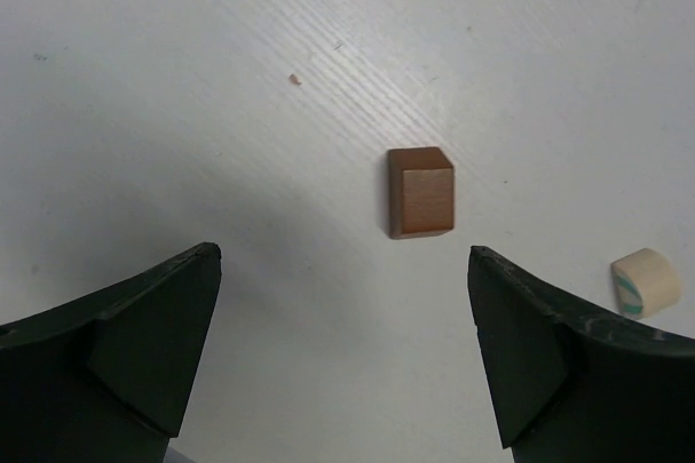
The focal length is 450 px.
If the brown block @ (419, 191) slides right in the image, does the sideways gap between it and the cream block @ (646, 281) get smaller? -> Yes
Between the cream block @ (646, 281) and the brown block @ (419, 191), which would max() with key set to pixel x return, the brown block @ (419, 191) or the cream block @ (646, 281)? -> The cream block
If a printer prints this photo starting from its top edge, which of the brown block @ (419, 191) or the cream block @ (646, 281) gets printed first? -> The brown block
